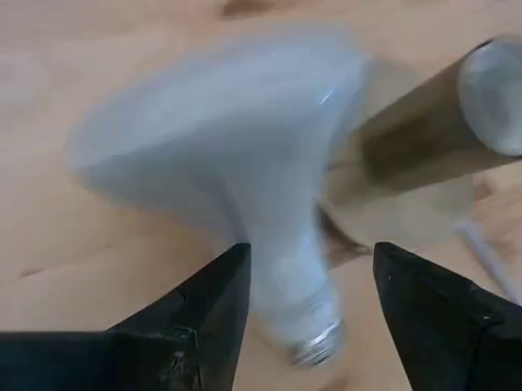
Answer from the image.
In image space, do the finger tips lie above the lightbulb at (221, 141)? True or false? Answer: false
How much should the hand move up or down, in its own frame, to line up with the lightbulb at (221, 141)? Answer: up by 0.029 metres
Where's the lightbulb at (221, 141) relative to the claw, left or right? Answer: left
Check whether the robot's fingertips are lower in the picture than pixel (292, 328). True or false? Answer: false
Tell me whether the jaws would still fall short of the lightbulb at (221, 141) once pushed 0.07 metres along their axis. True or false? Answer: false
